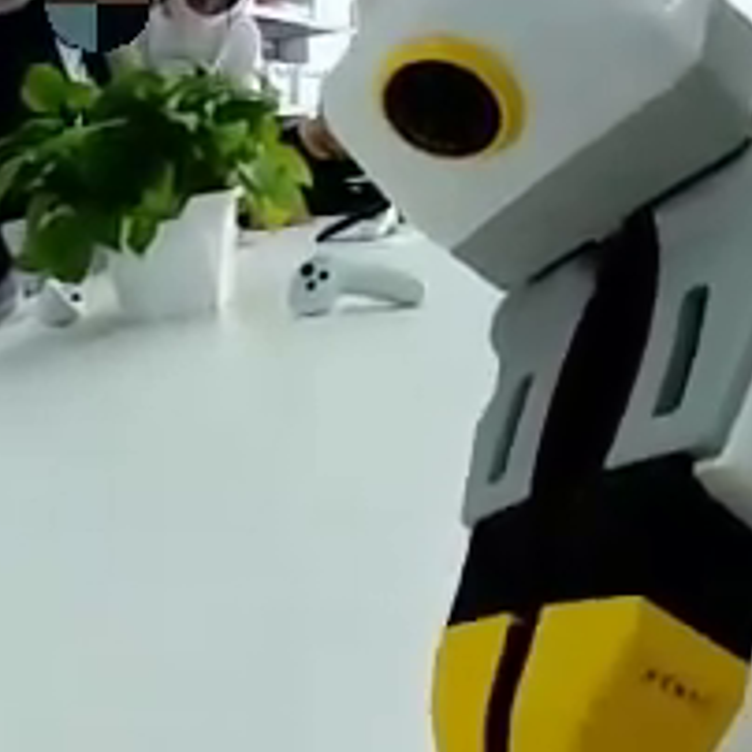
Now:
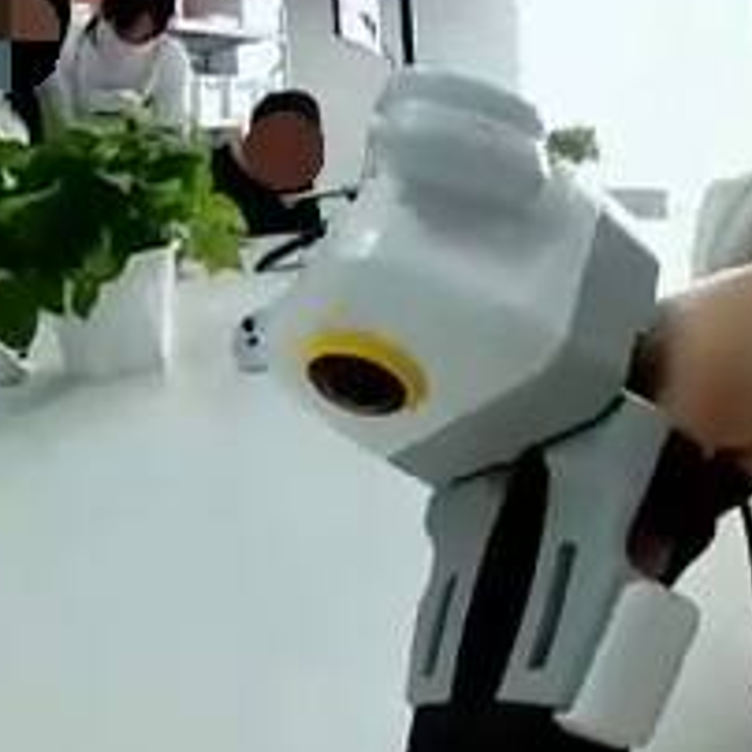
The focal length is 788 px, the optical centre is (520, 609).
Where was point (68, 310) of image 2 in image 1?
[125, 246]
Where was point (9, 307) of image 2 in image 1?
[64, 241]
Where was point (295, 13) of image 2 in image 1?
[368, 7]
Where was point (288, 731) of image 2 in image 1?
[317, 619]
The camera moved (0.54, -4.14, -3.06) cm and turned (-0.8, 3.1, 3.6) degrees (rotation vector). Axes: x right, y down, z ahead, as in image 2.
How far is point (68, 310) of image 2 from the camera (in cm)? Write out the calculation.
Same point in image 1: (125, 246)
Lens distortion: too large to triangulate
Depth by eye ~ 66.4 cm
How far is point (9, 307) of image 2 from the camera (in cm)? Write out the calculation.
Same point in image 1: (64, 241)
Lens distortion: too large to triangulate
Depth by eye ~ 63.7 cm
